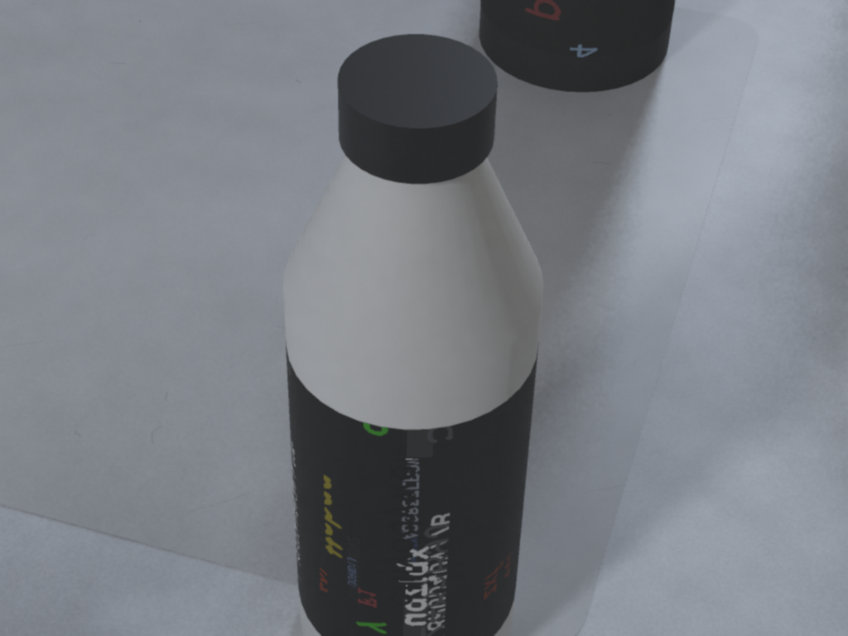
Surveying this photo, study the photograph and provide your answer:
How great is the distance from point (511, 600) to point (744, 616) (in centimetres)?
6.5

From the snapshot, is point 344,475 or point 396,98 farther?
point 344,475

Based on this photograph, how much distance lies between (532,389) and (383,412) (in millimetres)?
39

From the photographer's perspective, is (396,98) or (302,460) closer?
(396,98)

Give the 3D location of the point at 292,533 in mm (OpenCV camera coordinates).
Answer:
(-35, 57, 450)

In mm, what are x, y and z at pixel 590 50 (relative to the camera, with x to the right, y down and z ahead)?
(58, -92, 583)

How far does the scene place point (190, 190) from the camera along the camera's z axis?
0.552 meters

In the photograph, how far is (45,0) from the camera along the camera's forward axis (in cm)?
63.1

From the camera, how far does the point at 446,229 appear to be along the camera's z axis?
1.060ft

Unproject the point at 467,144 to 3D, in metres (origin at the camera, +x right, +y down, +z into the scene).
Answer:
(0.008, -0.032, 0.313)

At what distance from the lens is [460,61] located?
0.321 m

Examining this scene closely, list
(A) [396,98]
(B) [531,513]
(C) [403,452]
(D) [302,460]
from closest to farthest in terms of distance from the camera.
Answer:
(A) [396,98] → (C) [403,452] → (D) [302,460] → (B) [531,513]

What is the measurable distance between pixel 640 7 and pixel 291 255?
0.265 m

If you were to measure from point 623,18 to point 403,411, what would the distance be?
0.276 metres

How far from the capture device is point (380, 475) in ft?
1.163

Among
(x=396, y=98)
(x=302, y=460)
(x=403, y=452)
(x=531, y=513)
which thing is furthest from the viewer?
(x=531, y=513)

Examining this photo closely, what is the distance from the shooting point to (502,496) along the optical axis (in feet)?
1.221

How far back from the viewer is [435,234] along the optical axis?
12.70 inches

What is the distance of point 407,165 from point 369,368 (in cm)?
4.5

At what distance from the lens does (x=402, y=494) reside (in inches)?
14.08

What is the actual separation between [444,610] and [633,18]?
264mm

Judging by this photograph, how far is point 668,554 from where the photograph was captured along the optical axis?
1.470 ft

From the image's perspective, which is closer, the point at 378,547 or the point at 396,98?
the point at 396,98
